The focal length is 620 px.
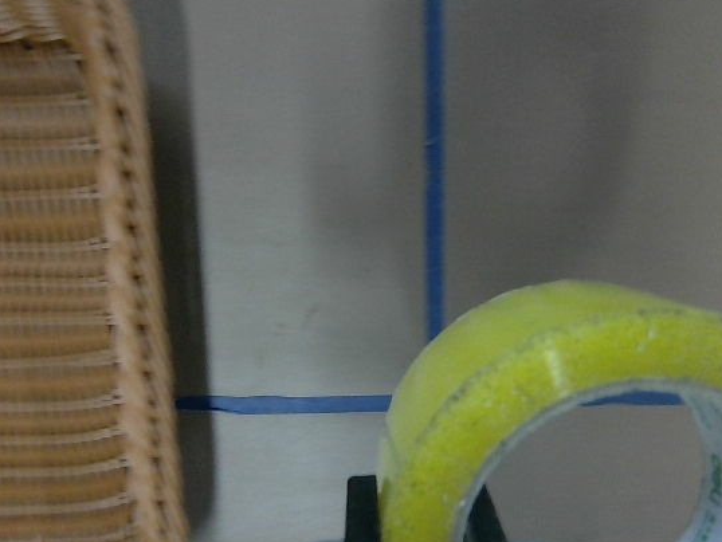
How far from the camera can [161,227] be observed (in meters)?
0.333

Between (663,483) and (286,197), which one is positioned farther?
(663,483)

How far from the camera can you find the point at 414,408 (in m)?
0.144

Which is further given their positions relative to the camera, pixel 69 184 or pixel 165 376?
pixel 69 184

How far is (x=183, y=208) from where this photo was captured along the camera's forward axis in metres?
0.332

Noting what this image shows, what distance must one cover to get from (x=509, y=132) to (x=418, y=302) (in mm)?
104

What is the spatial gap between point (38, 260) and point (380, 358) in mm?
190

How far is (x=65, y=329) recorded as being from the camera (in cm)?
33.1

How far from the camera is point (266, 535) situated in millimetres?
364

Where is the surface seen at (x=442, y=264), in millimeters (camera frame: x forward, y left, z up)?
(343, -45, 3)

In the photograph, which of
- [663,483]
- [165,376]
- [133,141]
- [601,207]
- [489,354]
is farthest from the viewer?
[663,483]

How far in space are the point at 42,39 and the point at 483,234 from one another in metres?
0.241

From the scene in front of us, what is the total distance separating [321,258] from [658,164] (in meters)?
0.190

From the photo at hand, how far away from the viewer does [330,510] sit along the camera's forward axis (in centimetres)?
36.3

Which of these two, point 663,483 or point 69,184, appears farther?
point 663,483

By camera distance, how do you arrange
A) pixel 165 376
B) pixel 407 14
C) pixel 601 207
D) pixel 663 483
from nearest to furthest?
pixel 165 376
pixel 407 14
pixel 601 207
pixel 663 483

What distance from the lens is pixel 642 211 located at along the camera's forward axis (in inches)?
13.52

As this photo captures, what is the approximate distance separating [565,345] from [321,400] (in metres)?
0.245

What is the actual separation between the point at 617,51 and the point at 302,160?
0.175 meters

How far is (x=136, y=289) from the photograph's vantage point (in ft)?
0.937

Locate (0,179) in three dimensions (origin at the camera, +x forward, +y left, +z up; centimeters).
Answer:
(32.1, 18.4, 4.7)

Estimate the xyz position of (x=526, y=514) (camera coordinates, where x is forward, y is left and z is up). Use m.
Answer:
(0.370, -0.100, -0.147)

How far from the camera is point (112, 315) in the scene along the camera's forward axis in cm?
33.2
